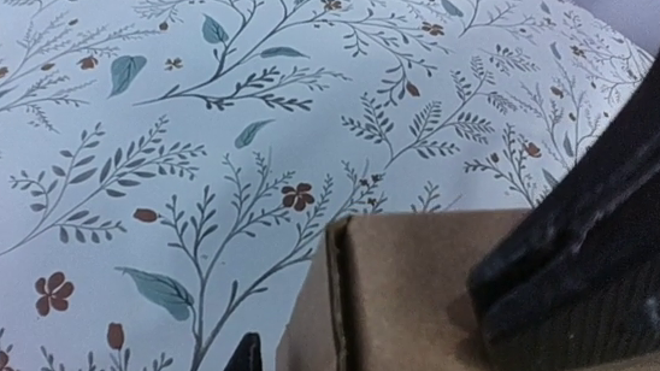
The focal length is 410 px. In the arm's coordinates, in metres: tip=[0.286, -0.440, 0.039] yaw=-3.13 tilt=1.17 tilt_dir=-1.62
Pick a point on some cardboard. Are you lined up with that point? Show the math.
Cardboard: at (381, 357)
Going straight down, the gripper lands at: (299, 352)
Gap right in the image ≈ 0.001 m
Gap up in the image ≈ -0.012 m
Image right, in the arm's axes = (cos(yaw), sin(yaw)) = (cos(-3.13), sin(-3.13)) = (-1.000, -0.012)
Image up, in the arm's axes = (-sin(yaw), cos(yaw)) = (0.012, -1.000)
Move = gap right × image right + gap up × image up = 0.001 × (-1.000, -0.012) + (-0.012) × (0.012, -1.000) = (-0.001, 0.012) m
New position = tip + move = (0.286, -0.440) + (-0.001, 0.012) = (0.285, -0.428) m
Distance to move = √((-0.001)² + 0.012²) = 0.012 m
Lined up (within 0.02 m)? 0.012 < 0.02, so yes
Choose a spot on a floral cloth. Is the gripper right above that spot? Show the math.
Floral cloth: at (186, 70)
Going straight down, the gripper lands at: (299, 352)
Gap right in the image ≈ -0.056 m
Gap up in the image ≈ 0.146 m
Image right, in the arm's axes = (cos(yaw), sin(yaw)) = (cos(-3.13), sin(-3.13)) = (-1.000, -0.012)
Image up, in the arm's axes = (-sin(yaw), cos(yaw)) = (0.012, -1.000)
Move = gap right × image right + gap up × image up = -0.056 × (-1.000, -0.012) + 0.146 × (0.012, -1.000) = (0.058, -0.145) m
New position = tip + move = (0.286, -0.440) + (0.058, -0.145) = (0.344, -0.585) m
Distance to move = √(0.058² + (-0.145)²) = 0.156 m
Lined up (within 0.02 m)? 0.156 ≥ 0.02, so no
